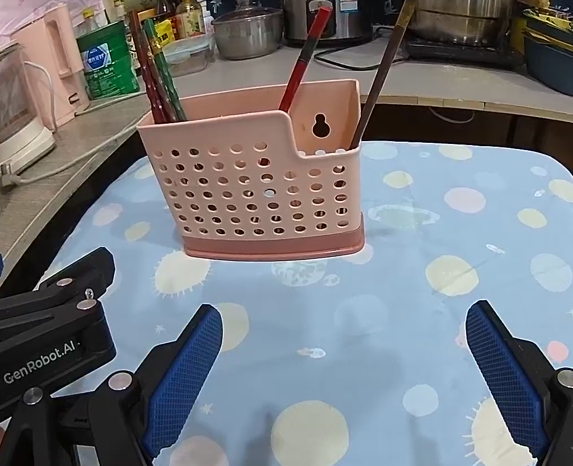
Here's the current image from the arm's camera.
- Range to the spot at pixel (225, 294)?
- Measured from the camera, the spot at pixel (225, 294) is 0.309 meters away.
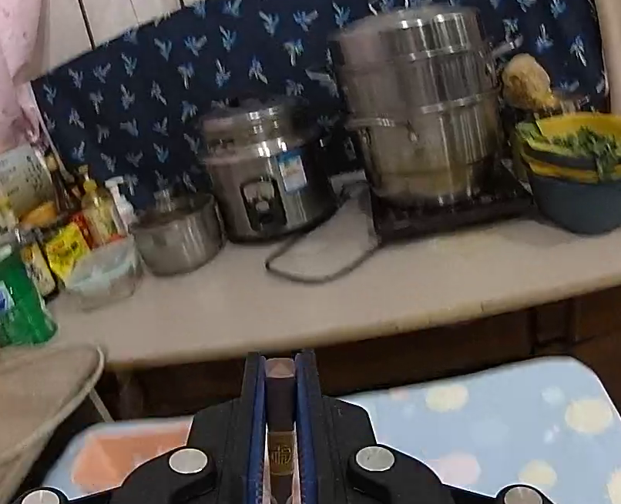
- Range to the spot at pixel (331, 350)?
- Measured from the camera, the spot at pixel (331, 350) is 0.749 meters away.
